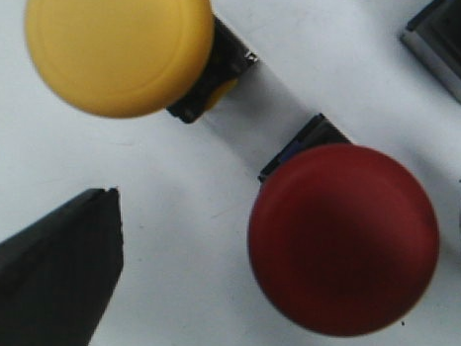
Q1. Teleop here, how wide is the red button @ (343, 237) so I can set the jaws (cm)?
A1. 3.8cm.

